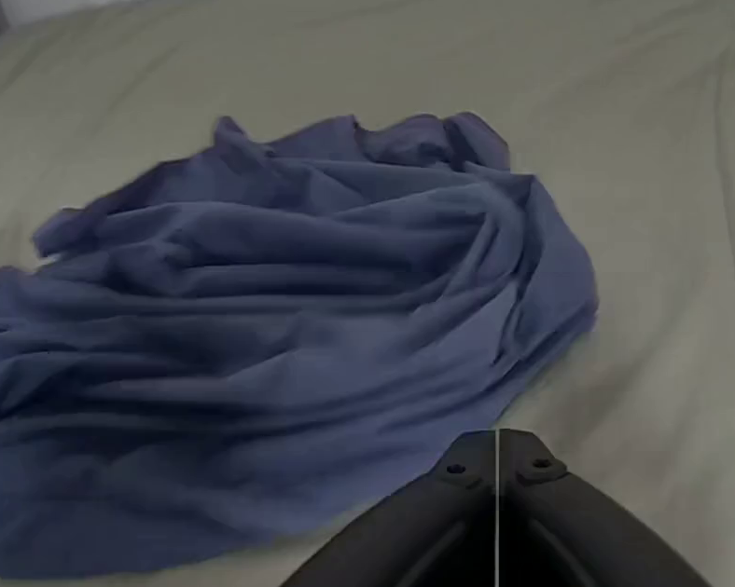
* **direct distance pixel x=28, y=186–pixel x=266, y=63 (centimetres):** 30.1
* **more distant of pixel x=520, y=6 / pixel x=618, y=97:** pixel x=520, y=6
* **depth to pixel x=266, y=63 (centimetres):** 57.3
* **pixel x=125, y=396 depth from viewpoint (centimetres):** 26.3
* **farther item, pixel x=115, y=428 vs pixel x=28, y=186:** pixel x=28, y=186
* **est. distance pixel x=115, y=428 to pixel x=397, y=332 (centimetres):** 16.0
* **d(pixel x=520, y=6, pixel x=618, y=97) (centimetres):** 28.0
